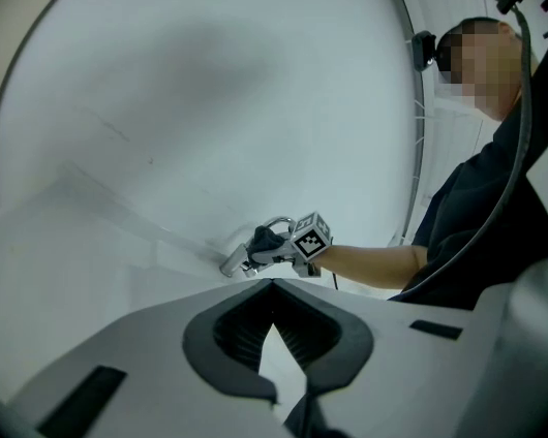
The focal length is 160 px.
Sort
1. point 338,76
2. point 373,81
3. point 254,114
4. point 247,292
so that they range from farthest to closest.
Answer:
1. point 373,81
2. point 338,76
3. point 254,114
4. point 247,292

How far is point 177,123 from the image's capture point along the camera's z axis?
10.57 inches

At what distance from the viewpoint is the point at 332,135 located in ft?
1.744

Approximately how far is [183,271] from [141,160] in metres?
0.280

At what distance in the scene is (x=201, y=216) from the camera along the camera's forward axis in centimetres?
40.4

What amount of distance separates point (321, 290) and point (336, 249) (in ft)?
0.914

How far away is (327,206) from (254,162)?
0.421 metres

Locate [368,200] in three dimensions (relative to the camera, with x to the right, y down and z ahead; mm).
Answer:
(628, -111, 942)

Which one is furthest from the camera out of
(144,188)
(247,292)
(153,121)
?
(144,188)

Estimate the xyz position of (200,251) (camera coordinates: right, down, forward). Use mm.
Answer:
(-218, 99, 435)

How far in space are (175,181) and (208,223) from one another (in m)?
0.150

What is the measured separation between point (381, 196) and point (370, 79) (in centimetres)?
81.9

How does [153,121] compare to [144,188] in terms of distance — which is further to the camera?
[144,188]

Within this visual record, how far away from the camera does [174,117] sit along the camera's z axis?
258 mm

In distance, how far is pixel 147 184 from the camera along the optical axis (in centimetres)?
29.0

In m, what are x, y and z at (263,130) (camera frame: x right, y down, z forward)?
(-0.029, -0.242, 0.386)

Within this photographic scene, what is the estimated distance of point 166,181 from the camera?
1.031 feet

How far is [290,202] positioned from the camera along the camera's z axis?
0.564 meters

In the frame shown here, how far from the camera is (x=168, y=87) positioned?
218mm

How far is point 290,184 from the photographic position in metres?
0.525

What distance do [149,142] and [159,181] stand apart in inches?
3.61

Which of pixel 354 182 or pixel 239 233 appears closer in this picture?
pixel 239 233

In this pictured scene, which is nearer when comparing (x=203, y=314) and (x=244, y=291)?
(x=203, y=314)
